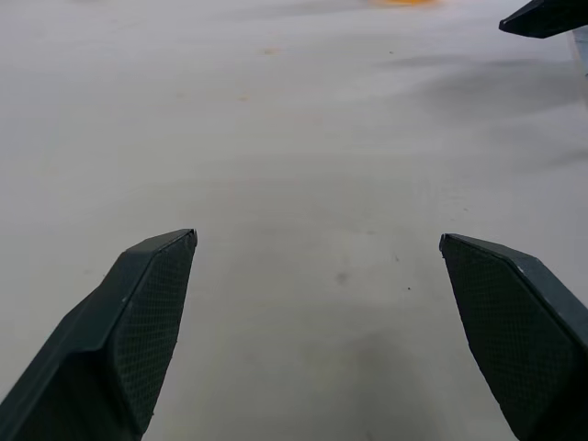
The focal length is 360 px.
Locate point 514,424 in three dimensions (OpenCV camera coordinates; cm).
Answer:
(4.2, 3.8, 6.7)

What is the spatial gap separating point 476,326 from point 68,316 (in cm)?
8.3

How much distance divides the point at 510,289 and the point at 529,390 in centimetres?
1.8

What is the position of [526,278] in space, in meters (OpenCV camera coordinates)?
(0.045, 0.011, 0.068)

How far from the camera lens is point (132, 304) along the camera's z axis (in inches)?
2.48

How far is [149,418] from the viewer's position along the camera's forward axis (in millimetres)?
68

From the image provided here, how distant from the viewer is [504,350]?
71 millimetres

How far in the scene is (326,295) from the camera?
0.399 feet

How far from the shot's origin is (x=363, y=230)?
5.67 inches

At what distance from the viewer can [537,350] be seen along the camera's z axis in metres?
0.06

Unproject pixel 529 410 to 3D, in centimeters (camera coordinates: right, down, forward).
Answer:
(4.3, 3.4, 6.5)

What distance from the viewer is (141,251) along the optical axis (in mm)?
75

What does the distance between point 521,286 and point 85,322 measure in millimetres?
78

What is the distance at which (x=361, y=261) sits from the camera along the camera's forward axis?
133mm

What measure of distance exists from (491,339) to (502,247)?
0.02 meters

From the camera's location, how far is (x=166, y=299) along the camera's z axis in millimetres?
78
